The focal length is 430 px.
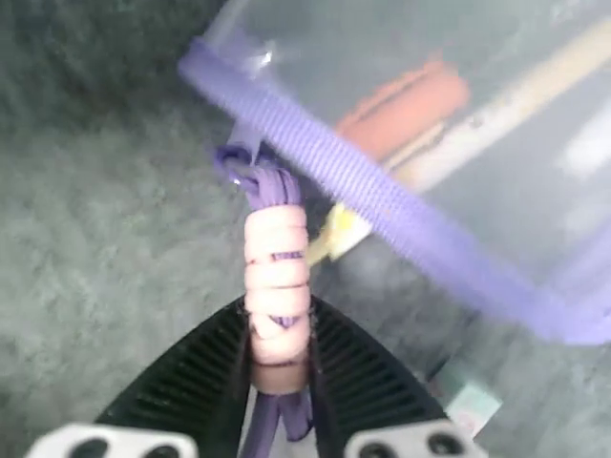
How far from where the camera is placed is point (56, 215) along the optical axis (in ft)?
0.418

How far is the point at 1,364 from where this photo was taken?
0.449 ft

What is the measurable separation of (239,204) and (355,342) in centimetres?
5.5

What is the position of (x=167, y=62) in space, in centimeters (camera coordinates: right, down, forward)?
(-4.1, -4.7, 12.0)

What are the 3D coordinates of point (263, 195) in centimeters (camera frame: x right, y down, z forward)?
(-1.3, -0.9, 10.8)

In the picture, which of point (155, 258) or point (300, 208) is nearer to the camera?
point (300, 208)

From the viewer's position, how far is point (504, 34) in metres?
0.127

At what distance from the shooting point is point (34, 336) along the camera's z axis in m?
0.136

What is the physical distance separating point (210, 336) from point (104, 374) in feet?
0.200

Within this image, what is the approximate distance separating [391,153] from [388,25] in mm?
36

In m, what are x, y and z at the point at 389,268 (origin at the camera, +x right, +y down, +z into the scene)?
(0.025, 0.013, 0.141)

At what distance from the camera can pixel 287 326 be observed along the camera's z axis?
0.107 m

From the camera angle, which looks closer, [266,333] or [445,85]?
[266,333]

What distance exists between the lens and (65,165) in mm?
124

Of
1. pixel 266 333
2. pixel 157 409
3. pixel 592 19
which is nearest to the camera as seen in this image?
pixel 157 409

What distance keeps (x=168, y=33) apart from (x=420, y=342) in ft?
0.407

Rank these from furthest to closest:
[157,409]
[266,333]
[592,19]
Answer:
1. [592,19]
2. [266,333]
3. [157,409]

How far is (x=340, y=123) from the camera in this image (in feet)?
0.418

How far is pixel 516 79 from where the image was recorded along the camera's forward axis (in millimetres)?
129

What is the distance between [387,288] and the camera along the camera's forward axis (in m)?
0.143

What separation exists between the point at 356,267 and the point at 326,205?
0.023m

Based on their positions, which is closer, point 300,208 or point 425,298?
point 300,208

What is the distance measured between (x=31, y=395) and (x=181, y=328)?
0.179 feet
